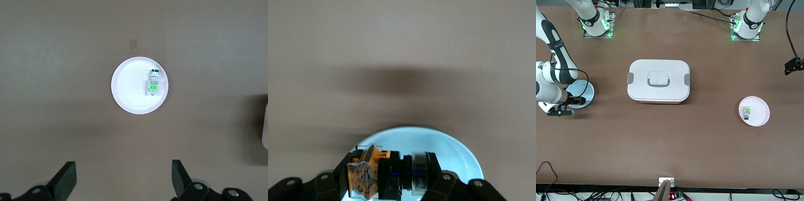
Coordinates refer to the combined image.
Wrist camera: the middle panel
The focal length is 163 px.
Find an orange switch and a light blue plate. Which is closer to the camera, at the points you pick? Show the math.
Orange switch: pixel (366, 180), depth ≈ 12.7 cm
Light blue plate: pixel (452, 151), depth ≈ 20.8 cm
Depths: 12.7 < 20.8
Closer to the camera: orange switch
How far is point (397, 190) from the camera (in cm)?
12.6
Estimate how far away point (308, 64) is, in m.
0.186
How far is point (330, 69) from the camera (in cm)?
18.8
